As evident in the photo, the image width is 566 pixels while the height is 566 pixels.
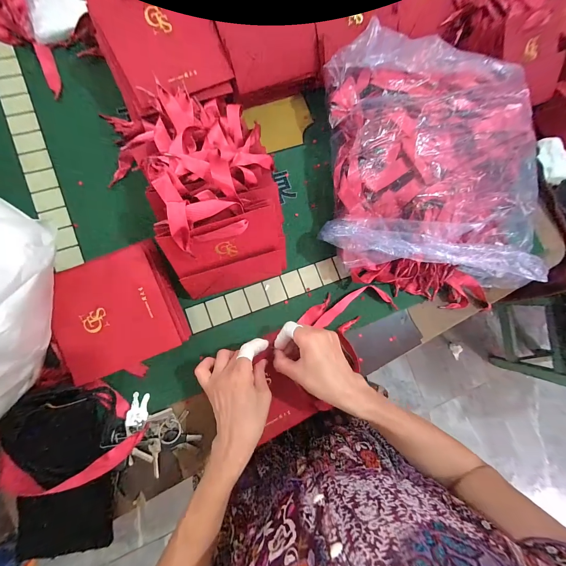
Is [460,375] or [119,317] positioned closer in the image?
[119,317]

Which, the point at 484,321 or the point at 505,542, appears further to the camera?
the point at 484,321

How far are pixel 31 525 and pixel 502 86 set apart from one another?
0.826m

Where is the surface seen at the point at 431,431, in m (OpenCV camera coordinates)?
(0.202, 0.202, 0.355)

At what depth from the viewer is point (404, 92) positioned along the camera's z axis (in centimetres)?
36.5

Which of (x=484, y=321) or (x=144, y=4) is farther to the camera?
(x=484, y=321)

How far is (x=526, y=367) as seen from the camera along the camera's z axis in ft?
2.762

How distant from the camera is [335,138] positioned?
1.379 ft

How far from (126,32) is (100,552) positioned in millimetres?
1257

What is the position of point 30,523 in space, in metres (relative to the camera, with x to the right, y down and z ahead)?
(-0.311, 0.297, 0.321)

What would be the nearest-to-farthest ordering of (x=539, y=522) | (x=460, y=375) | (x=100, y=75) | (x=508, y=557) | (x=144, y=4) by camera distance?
(x=508, y=557), (x=539, y=522), (x=144, y=4), (x=100, y=75), (x=460, y=375)

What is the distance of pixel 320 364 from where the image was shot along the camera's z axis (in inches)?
12.64

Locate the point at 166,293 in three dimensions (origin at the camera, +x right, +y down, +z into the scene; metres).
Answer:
(-0.157, 0.014, 0.349)

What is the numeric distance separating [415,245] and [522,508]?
1.043ft

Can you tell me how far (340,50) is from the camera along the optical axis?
392mm

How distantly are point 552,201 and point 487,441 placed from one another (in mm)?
869

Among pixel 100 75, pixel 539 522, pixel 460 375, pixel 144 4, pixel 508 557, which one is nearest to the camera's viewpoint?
pixel 508 557

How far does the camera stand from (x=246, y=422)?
306 mm

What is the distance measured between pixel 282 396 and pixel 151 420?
0.608 ft

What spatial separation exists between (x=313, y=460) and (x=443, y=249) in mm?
337

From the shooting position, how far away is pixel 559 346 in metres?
0.759

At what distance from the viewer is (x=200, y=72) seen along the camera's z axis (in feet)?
1.220

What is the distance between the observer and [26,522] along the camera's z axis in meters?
0.321
